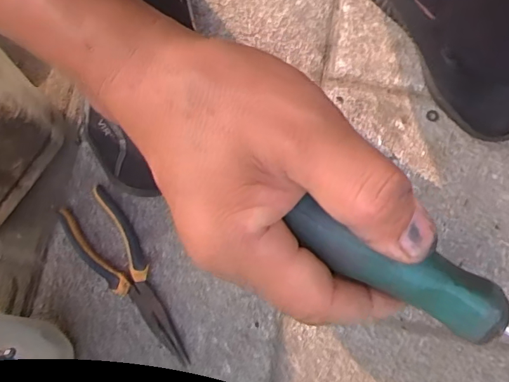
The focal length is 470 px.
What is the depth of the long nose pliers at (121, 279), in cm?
47.4
